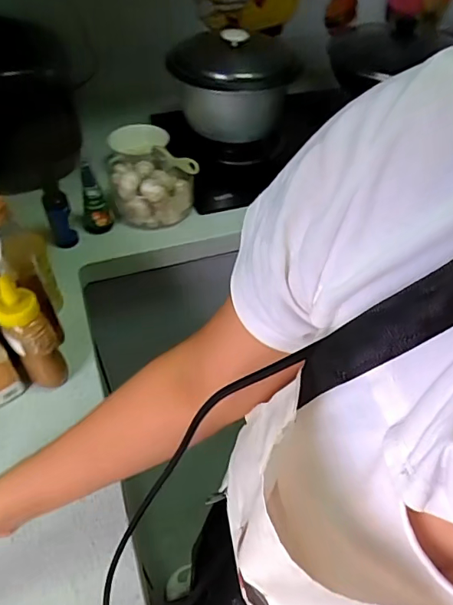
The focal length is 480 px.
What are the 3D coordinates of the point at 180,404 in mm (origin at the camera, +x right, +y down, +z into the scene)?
(-38, 85, 397)

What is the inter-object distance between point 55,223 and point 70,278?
10.3 centimetres

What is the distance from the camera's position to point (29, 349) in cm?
62.8

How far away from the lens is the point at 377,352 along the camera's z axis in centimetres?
20.5

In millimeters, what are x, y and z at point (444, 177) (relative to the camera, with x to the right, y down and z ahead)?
(88, -50, 196)

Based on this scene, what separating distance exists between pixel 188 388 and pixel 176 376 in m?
0.015

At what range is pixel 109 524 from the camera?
554 mm

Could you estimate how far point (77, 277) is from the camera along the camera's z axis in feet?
2.860

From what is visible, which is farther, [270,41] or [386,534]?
[270,41]

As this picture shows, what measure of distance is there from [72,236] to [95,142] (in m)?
0.321

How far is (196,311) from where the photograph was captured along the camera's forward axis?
3.671 ft

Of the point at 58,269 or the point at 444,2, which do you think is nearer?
the point at 58,269

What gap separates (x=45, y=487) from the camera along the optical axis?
1.339 ft

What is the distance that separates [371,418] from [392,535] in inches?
2.21

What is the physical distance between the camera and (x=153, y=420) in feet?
1.324

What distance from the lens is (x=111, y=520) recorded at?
0.556m

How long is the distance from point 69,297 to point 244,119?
507 millimetres

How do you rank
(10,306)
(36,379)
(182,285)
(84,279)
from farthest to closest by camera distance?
1. (182,285)
2. (84,279)
3. (36,379)
4. (10,306)

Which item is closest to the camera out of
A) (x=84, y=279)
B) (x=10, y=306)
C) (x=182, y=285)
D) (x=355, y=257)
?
(x=355, y=257)

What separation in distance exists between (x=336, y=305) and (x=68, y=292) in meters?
0.728

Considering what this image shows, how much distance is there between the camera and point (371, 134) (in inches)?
8.38

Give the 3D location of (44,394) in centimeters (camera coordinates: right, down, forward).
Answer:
(-25.8, 13.1, 68.4)
